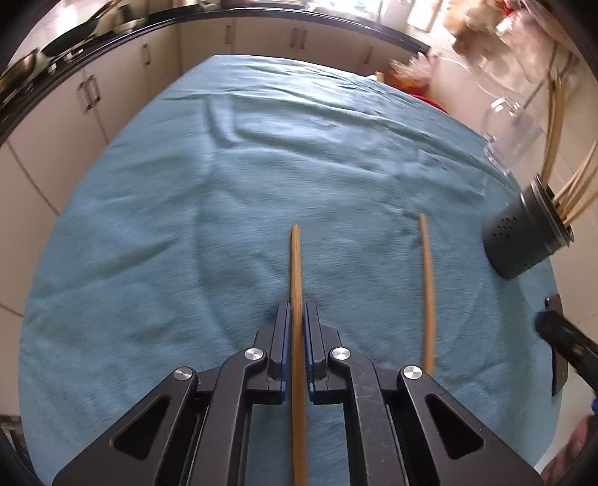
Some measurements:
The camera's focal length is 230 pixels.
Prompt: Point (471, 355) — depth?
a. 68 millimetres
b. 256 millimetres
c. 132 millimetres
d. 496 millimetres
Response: c

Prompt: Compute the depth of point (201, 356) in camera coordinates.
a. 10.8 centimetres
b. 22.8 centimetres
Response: a

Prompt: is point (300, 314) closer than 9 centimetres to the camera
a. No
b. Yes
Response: a

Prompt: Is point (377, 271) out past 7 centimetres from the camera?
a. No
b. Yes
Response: b

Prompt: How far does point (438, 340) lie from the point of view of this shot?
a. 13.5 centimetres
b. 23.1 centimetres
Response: a

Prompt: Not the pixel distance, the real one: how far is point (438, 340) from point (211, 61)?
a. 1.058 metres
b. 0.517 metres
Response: b

